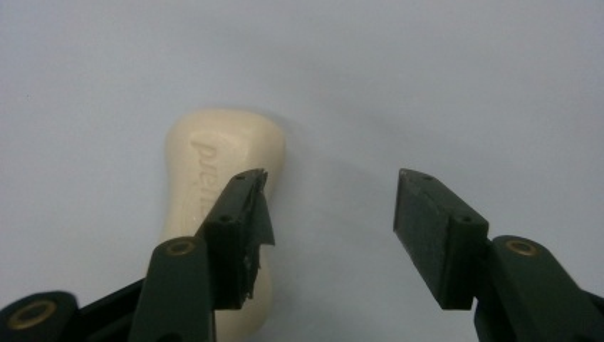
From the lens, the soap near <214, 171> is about 13 cm away.
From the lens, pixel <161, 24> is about 17 cm away.
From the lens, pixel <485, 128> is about 17 cm away.
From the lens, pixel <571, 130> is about 17 cm away.
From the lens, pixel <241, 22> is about 17 cm away.
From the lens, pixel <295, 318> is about 14 cm away.
